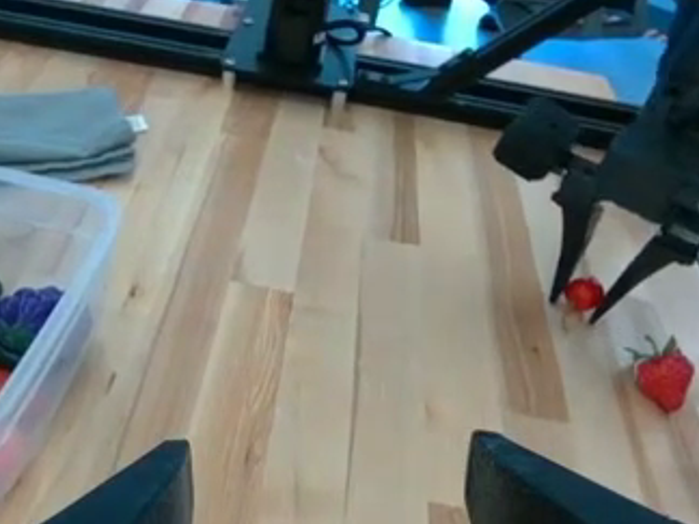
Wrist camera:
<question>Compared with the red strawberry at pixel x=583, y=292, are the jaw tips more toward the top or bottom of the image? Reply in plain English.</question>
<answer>The jaw tips are nearer the bottom of the image than the red strawberry at pixel x=583, y=292.</answer>
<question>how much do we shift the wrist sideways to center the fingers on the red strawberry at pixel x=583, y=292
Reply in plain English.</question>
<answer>For the red strawberry at pixel x=583, y=292: 8.3 inches to the right.</answer>
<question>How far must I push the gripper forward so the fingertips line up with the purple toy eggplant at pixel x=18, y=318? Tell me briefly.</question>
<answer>9.6 inches forward.</answer>
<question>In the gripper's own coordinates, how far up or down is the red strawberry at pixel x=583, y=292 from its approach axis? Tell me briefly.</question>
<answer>Move the gripper 2.9 inches down.</answer>
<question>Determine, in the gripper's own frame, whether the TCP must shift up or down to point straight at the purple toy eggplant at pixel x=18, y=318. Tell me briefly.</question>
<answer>Shift down.</answer>
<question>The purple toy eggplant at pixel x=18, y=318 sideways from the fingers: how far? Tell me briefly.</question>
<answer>Should be 5.3 inches to the left.</answer>
